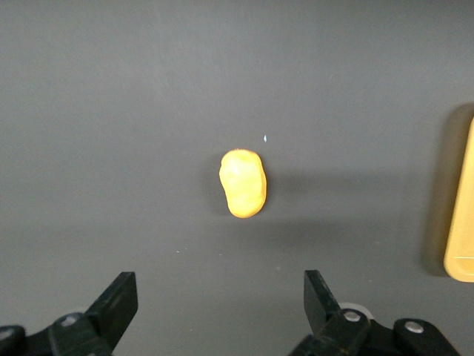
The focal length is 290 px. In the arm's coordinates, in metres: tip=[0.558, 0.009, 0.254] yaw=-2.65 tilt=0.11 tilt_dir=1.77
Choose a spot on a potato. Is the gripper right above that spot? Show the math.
Potato: pixel (243, 184)
Where the gripper would land: (237, 195)
Error right in the image ≈ 0.008 m
Error up in the image ≈ 0.016 m
Image right, in the arm's axes = (cos(yaw), sin(yaw)) = (cos(-2.65), sin(-2.65)) = (-0.882, -0.472)
Image up, in the arm's axes = (-sin(yaw), cos(yaw)) = (0.472, -0.882)
Move = error right * image right + error up * image up = 0.008 * (-0.882, -0.472) + 0.016 * (0.472, -0.882) = (0.000, -0.018) m
Goal = tip + move = (0.558, 0.009) + (0.000, -0.018) = (0.558, -0.009) m
Distance to move = sqrt(0.000^2 + (-0.018)^2) = 0.018 m
Lined up (within 0.02 m)? 0.018 < 0.02, so yes
